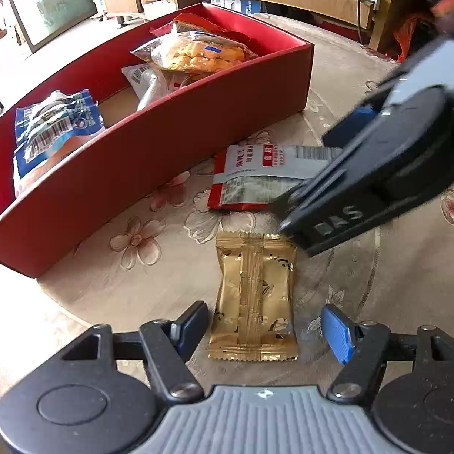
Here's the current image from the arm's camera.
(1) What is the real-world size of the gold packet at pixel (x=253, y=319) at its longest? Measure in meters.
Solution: 0.071 meters
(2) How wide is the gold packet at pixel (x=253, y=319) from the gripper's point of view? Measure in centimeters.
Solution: 4.0 centimeters
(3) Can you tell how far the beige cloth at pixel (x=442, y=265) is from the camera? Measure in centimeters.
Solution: 16.9 centimeters
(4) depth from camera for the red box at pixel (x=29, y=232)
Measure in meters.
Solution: 0.129 meters
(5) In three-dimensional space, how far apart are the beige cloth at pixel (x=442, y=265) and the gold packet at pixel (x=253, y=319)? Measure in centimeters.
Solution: 13.9 centimeters
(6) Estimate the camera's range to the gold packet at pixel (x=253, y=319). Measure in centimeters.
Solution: 14.4 centimeters
